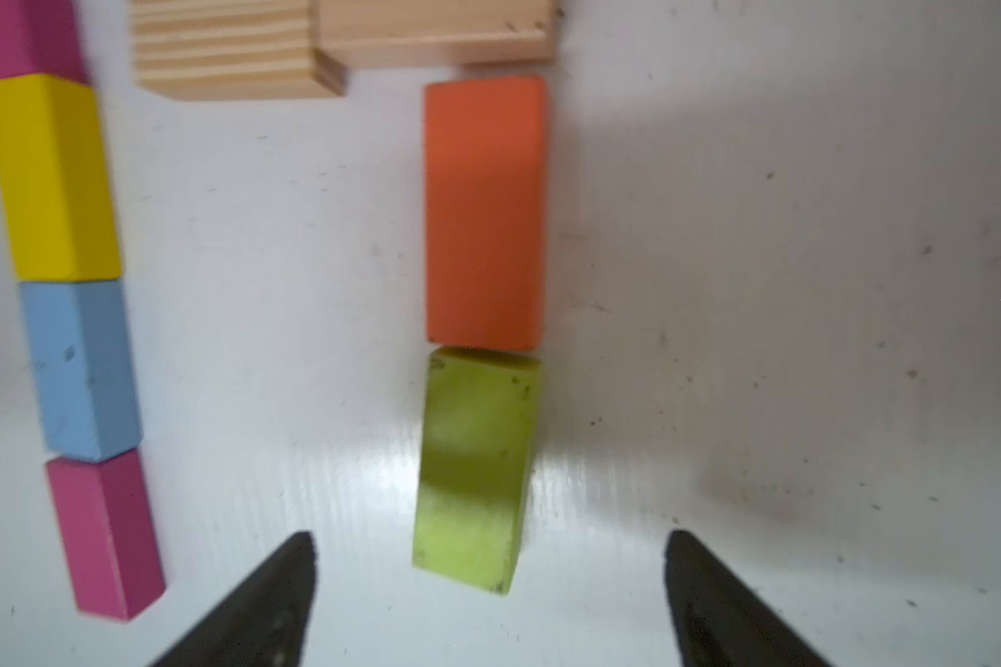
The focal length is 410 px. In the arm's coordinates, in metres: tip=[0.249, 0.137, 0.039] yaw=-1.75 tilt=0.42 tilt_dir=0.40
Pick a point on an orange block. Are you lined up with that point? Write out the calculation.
Orange block: pixel (484, 213)
Where the gripper would land: (504, 513)
Gap right in the image ≈ -0.006 m
Gap up in the image ≈ 0.076 m
Image right, in the arm's axes = (cos(yaw), sin(yaw)) = (cos(-1.75), sin(-1.75)) = (-0.178, -0.984)
Image up, in the arm's axes = (-sin(yaw), cos(yaw)) = (0.984, -0.178)
Move = gap right × image right + gap up × image up = -0.006 × (-0.178, -0.984) + 0.076 × (0.984, -0.178) = (0.076, -0.008) m
New position = tip + move = (0.249, 0.137) + (0.076, -0.008) = (0.325, 0.129) m
Distance to move = √(0.076² + (-0.008)²) = 0.076 m
Lined up (within 0.02 m)? 0.076 ≥ 0.02, so no
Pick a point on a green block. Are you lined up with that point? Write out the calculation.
Green block: pixel (475, 468)
Where the gripper would land: (504, 513)
Gap right in the image ≈ -0.008 m
Gap up in the image ≈ 0.012 m
Image right, in the arm's axes = (cos(yaw), sin(yaw)) = (cos(-1.75), sin(-1.75)) = (-0.178, -0.984)
Image up, in the arm's axes = (-sin(yaw), cos(yaw)) = (0.984, -0.178)
Move = gap right × image right + gap up × image up = -0.008 × (-0.178, -0.984) + 0.012 × (0.984, -0.178) = (0.013, 0.006) m
New position = tip + move = (0.249, 0.137) + (0.013, 0.006) = (0.262, 0.143) m
Distance to move = √(0.013² + 0.006²) = 0.014 m
Lined up (within 0.02 m)? 0.014 < 0.02, so yes
